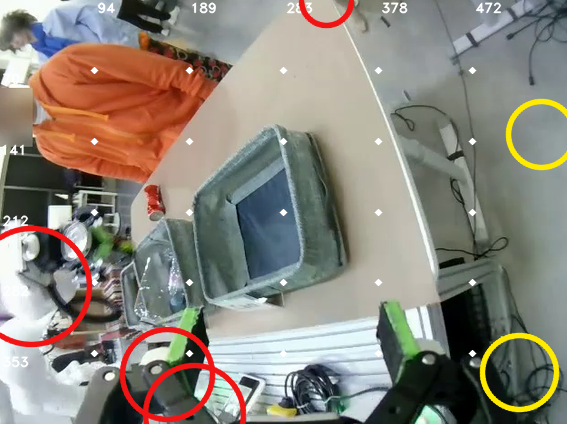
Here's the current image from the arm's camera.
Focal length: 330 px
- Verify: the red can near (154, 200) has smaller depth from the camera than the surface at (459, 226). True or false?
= true
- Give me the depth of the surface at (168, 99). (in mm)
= 1063
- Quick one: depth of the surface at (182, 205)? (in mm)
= 890
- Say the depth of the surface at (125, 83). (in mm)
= 955
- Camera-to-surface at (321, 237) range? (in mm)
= 420
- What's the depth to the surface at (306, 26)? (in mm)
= 532
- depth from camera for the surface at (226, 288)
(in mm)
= 607
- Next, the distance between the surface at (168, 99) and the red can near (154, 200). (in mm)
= 370
